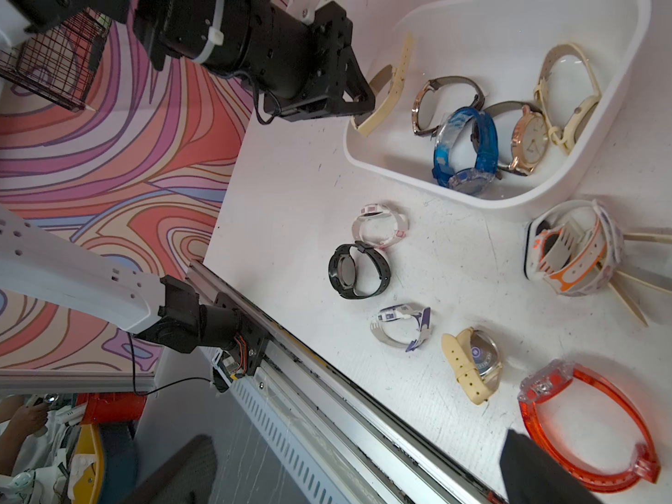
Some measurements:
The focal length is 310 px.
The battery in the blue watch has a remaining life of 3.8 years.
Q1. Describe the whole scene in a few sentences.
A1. A white work surface holds several wristwatches with different straps, some lying loose and others inside a white plastic bin. Black and white robot arm parts reach in from the left and the top. Behind them is a wall with a colourful swirling pattern, and a person's hands are partly visible at the lower left.

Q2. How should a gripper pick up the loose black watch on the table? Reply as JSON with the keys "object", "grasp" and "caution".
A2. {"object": "black watch", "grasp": "pinch the strap gently from above", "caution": "avoid pressing on the watch face"}

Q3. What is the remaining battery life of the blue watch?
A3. 3.8 years

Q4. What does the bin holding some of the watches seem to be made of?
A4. It seems to be made of smooth white plastic.

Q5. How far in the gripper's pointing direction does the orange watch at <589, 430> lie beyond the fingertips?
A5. around 3.4 inches

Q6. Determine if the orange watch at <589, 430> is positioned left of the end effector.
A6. no

